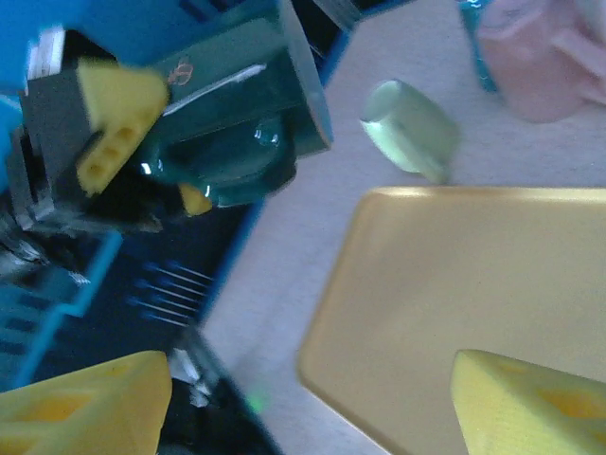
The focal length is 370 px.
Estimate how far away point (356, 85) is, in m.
0.665
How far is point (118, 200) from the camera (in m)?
0.228
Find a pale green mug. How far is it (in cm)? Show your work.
Position in the image: (412, 128)
Edge pixels: (368, 99), (452, 160)
Apparent size = sqrt((452 - 368)^2 + (160 - 99)^2) = 104 px
Real size ≈ 12.2 cm
Depth = focal length * real size / apparent size = 370 * 12.2 / 104 = 43.4 cm
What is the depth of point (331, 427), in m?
0.401
